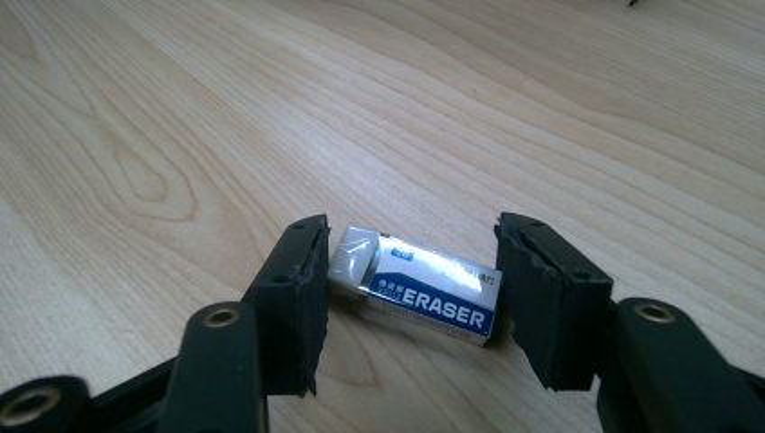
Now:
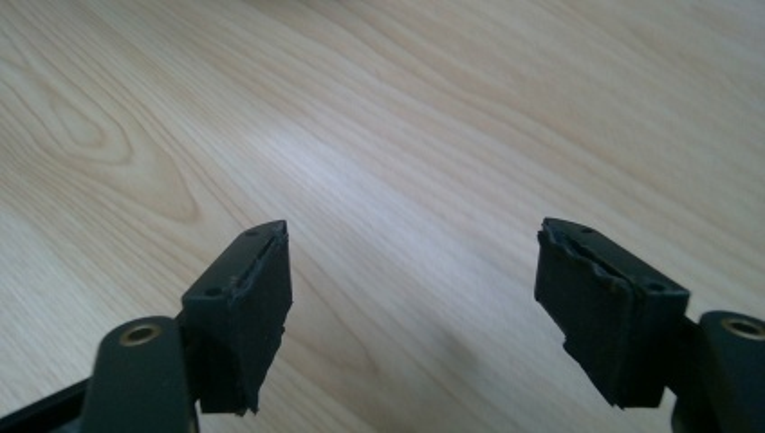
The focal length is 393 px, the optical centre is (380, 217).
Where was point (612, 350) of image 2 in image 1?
on the gripper
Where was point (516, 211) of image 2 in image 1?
[685, 270]
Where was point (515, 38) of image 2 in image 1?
[642, 38]
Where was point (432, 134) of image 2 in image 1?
[552, 167]
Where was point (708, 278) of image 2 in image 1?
out of view
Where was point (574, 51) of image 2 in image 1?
[727, 46]
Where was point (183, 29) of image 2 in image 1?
[250, 60]
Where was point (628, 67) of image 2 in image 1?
out of view
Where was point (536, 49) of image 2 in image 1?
[673, 48]
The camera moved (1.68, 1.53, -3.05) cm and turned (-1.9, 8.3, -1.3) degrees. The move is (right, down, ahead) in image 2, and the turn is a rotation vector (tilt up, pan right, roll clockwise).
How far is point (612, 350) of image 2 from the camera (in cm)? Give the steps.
Match in image 1: it moves with the camera, so can't triangulate
Estimated depth ≈ 7.0 cm
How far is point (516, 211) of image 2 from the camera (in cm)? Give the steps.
Match in image 1: (685, 270)
Lens distortion: small
Corrected for the turn = (685, 270) rotated by (1.9, -8.3, 1.3) degrees = (601, 258)
Disparity in x = 601 - 516 = 85 px
Pixels from centre = 601 - 380 = 221 px
Depth = (focal length · move right - pixels from centre · move ahead) / disparity = (393 · 1.68 - 221 · (-3.05)) / 85 = (660.24 - (-674.05)) / 85 = 1334.29 / 85 = 15.7 cm
